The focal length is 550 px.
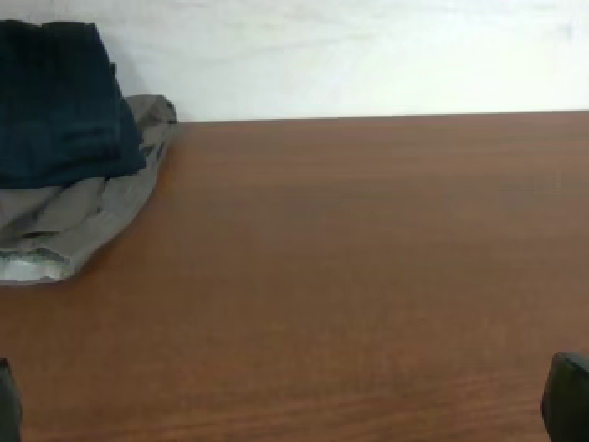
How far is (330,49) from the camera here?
1.917 ft

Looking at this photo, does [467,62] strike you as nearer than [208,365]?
No

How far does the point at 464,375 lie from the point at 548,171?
0.29 m

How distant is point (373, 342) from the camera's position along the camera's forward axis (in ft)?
1.10

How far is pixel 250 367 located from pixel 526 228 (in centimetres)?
26.1

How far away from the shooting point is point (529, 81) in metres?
0.64

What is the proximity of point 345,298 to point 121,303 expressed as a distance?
148mm

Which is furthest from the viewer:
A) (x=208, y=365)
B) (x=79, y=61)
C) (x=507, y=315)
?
(x=79, y=61)

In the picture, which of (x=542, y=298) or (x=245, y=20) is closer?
(x=542, y=298)

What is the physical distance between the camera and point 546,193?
0.49 metres

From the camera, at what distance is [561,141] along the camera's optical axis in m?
0.59

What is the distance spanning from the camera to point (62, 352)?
1.056 feet

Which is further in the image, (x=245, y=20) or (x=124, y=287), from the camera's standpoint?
(x=245, y=20)

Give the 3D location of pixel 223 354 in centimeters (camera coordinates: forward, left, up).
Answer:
(32.4, 4.2, -7.8)

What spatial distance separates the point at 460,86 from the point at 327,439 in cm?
47.4

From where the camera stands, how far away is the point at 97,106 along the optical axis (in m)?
0.45

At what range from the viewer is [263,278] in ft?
1.26

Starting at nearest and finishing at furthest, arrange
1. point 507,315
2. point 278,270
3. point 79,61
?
point 507,315 < point 278,270 < point 79,61

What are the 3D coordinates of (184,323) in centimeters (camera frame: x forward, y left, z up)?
(34.5, 6.9, -6.4)

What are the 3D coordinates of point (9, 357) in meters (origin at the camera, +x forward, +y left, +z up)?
(0.317, 0.167, -0.079)

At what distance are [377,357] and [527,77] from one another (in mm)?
455

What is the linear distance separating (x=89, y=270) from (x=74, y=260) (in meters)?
0.02

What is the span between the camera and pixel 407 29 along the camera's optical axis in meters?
0.58
